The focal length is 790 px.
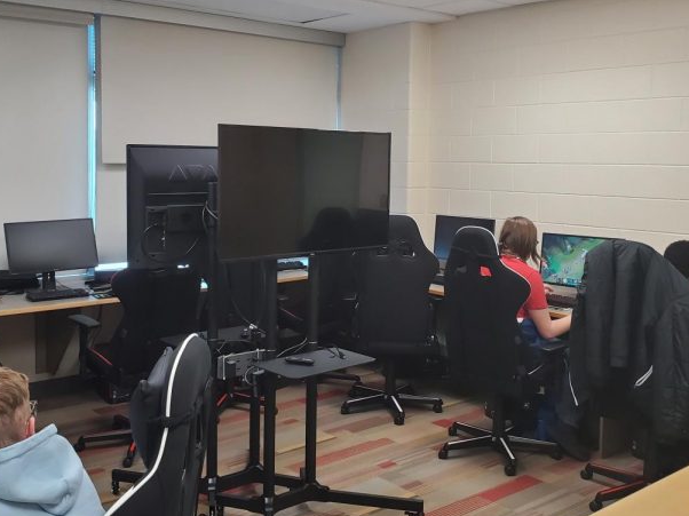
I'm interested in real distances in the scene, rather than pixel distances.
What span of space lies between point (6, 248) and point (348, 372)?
2455 mm

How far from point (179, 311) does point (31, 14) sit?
2.20 meters

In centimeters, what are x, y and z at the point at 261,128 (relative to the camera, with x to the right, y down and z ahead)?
(-30, -47, 288)

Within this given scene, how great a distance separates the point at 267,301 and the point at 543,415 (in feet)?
6.52

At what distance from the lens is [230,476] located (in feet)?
11.5

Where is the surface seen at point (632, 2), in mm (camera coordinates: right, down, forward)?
(1696, -1503, 4596)

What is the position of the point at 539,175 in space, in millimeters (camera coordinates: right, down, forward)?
(1282, -542, 5186)

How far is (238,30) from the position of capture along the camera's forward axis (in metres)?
5.77

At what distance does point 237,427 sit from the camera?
470 centimetres

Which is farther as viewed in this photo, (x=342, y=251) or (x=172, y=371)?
(x=342, y=251)

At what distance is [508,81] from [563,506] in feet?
9.41

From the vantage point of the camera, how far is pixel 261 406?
4246 millimetres

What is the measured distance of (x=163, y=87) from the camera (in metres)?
5.51

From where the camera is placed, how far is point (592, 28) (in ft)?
15.8

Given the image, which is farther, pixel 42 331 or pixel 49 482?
pixel 42 331

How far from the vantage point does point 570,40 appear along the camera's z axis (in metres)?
4.94

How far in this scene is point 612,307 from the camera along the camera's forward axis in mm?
3370

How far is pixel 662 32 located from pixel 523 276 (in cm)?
176

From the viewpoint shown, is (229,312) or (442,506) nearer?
(442,506)

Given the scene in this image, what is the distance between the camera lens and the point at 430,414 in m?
4.92

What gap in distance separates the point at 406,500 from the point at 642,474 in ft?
3.91

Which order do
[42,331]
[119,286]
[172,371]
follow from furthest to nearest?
[42,331] → [119,286] → [172,371]

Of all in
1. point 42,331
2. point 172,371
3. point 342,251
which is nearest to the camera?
point 172,371
